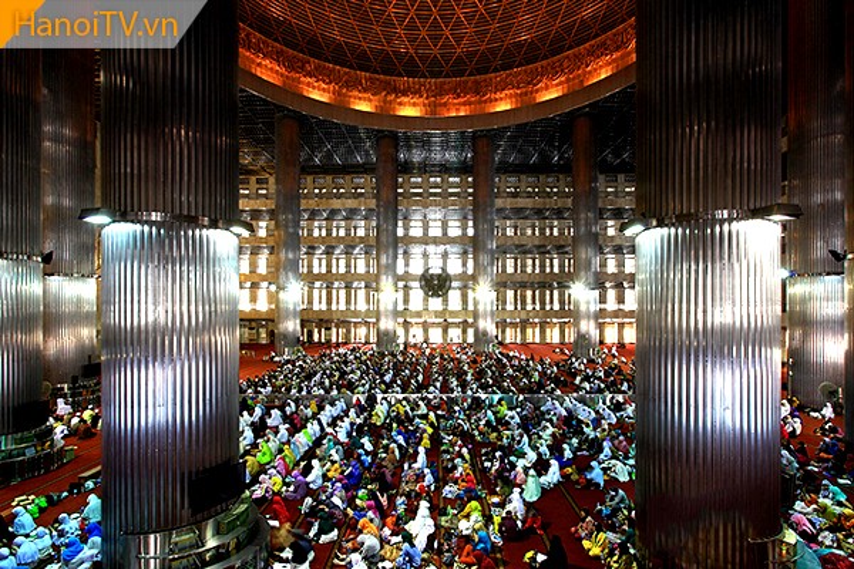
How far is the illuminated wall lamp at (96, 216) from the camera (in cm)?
507.8
